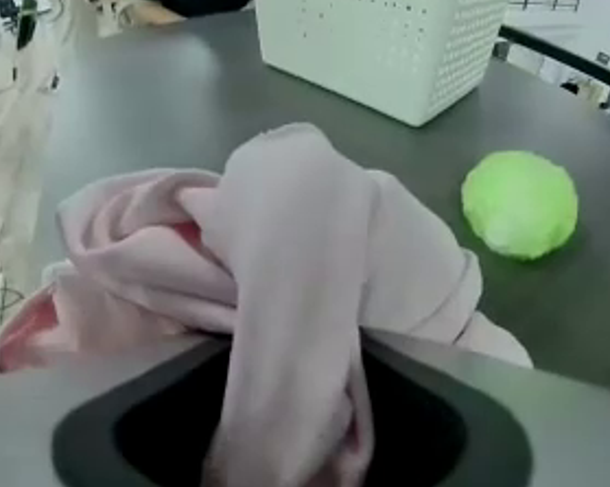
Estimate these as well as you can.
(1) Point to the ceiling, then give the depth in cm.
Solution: This photo doesn't show any ceiling.
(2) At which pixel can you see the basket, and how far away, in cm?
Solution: <383, 20>, 29.3 cm
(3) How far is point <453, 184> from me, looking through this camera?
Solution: 30.3 cm
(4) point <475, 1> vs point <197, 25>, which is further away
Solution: point <197, 25>
